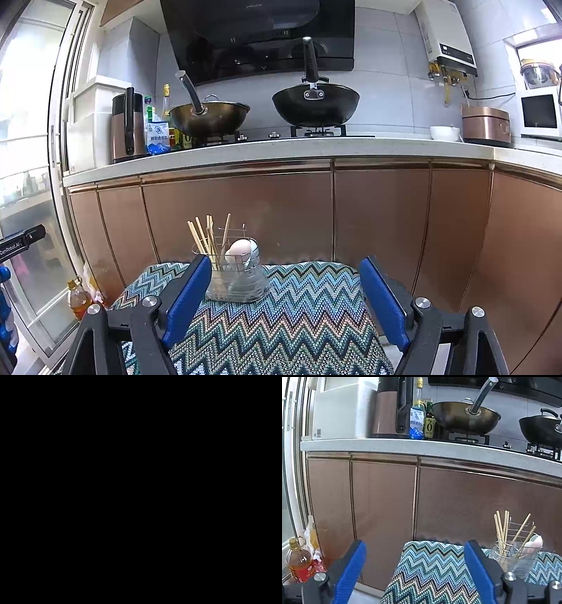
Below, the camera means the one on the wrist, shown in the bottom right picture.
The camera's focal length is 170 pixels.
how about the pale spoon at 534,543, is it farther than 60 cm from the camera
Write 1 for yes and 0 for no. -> 0
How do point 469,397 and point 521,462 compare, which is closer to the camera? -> point 521,462
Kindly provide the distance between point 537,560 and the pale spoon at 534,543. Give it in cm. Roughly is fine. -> 20
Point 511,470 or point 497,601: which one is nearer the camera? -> point 497,601
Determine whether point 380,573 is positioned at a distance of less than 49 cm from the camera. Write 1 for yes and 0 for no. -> 0
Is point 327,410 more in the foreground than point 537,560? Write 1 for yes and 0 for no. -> 0
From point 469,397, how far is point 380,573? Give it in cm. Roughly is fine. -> 110
